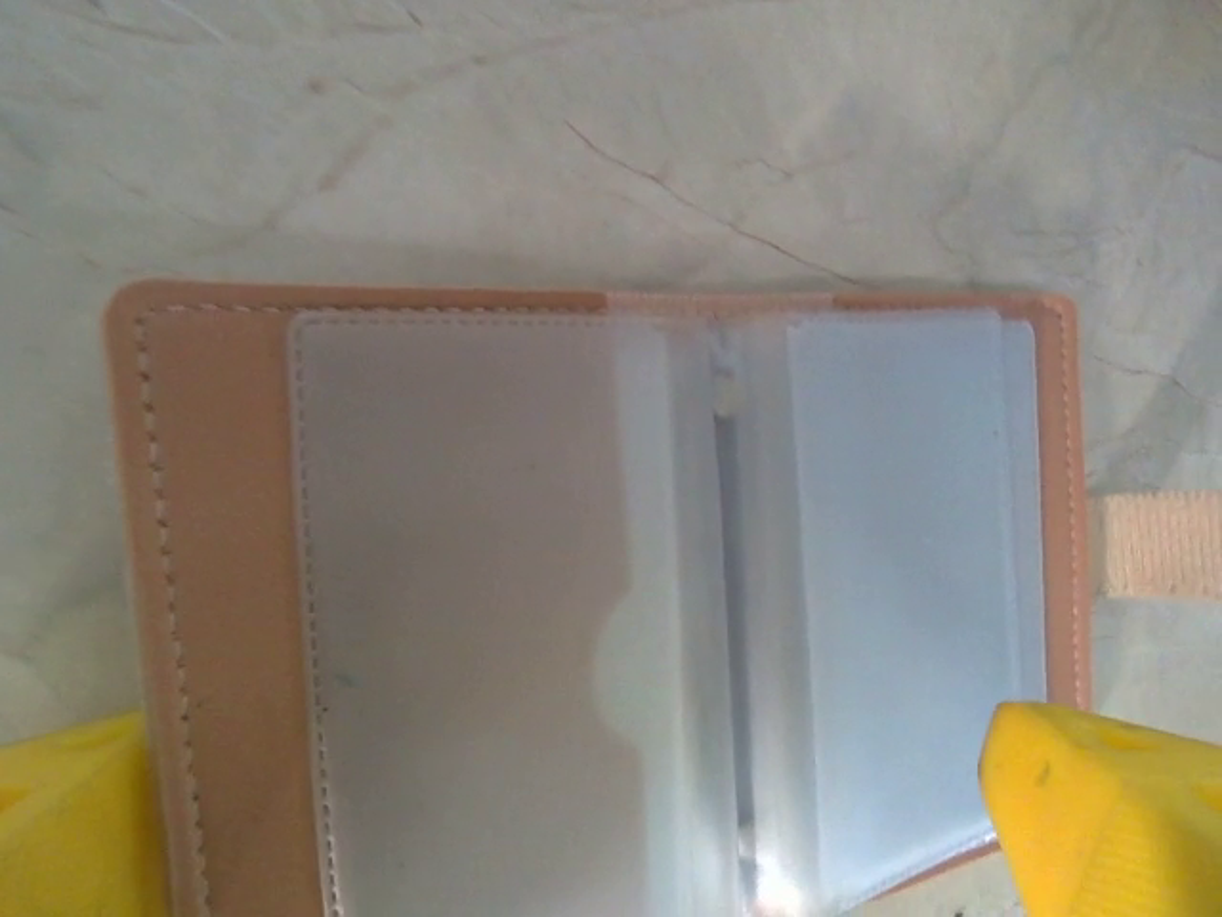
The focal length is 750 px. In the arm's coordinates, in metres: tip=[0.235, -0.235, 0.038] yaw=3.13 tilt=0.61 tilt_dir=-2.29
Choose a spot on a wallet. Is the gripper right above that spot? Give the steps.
Wallet: pixel (554, 602)
Going straight down, the gripper lands at: (554, 702)
Gap right in the image ≈ 0.001 m
Gap up in the image ≈ 0.015 m
Image right, in the arm's axes = (cos(yaw), sin(yaw)) = (cos(3.13), sin(3.13)) = (-1.000, 0.012)
Image up, in the arm's axes = (-sin(yaw), cos(yaw)) = (-0.012, -1.000)
Move = gap right × image right + gap up × image up = 0.001 × (-1.000, 0.012) + 0.015 × (-0.012, -1.000) = (-0.001, -0.015) m
Goal = tip + move = (0.235, -0.235) + (-0.001, -0.015) = (0.234, -0.250) m
Distance to move = √((-0.001)² + (-0.015)²) = 0.015 m
Lined up (within 0.02 m)? 0.015 < 0.02, so yes
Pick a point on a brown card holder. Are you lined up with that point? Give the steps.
Brown card holder: pixel (214, 362)
Going straight down, the gripper lands at: (554, 702)
Gap right in the image ≈ -0.044 m
Gap up in the image ≈ 0.048 m
Image right, in the arm's axes = (cos(yaw), sin(yaw)) = (cos(3.13), sin(3.13)) = (-1.000, 0.012)
Image up, in the arm's axes = (-sin(yaw), cos(yaw)) = (-0.012, -1.000)
Move = gap right × image right + gap up × image up = -0.044 × (-1.000, 0.012) + 0.048 × (-0.012, -1.000) = (0.043, -0.049) m
Goal = tip + move = (0.235, -0.235) + (0.043, -0.049) = (0.278, -0.284) m
Distance to move = √(0.043² + (-0.049)²) = 0.065 m
Lined up (within 0.02 m)? 0.065 ≥ 0.02, so no
